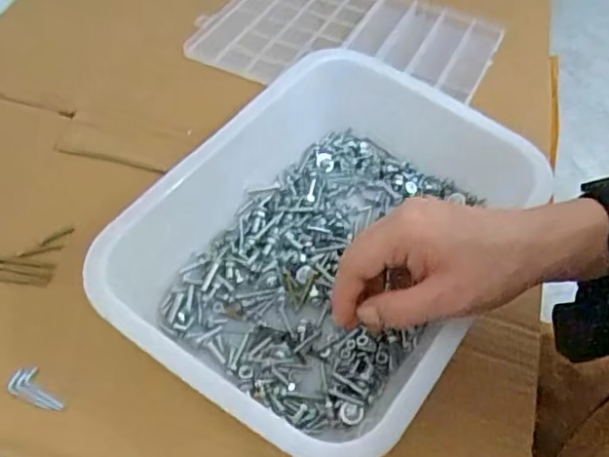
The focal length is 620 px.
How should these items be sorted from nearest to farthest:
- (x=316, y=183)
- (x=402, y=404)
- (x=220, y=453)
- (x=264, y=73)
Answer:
1. (x=402, y=404)
2. (x=220, y=453)
3. (x=316, y=183)
4. (x=264, y=73)

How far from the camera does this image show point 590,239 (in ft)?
1.132

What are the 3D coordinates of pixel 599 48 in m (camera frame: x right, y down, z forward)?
(0.724, -0.442, 1.519)

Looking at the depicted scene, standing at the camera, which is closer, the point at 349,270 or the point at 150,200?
the point at 349,270

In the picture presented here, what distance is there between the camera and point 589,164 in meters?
1.227

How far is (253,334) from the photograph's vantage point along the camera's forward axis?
41.7 centimetres

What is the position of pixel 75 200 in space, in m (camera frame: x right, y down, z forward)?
(-0.177, -0.022, 0.481)

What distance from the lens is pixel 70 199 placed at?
0.482 metres

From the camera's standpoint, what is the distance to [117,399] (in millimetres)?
388

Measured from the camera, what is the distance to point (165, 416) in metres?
0.385

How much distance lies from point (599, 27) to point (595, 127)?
1.422 feet

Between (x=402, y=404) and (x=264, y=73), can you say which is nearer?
(x=402, y=404)

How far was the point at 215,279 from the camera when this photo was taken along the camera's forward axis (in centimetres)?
43.2

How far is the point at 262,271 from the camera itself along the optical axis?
0.444 meters

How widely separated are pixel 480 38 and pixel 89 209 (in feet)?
1.390

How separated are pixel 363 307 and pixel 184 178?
0.494 ft

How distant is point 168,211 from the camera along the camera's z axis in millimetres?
419

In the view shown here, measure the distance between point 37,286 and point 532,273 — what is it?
325mm

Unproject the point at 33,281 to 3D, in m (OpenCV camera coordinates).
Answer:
(-0.189, 0.037, 0.433)

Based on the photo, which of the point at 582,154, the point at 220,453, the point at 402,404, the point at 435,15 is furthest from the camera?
the point at 582,154

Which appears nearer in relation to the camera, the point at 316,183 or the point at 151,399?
the point at 151,399

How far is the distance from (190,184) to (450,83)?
0.301 meters

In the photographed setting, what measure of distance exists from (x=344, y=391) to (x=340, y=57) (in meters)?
0.261
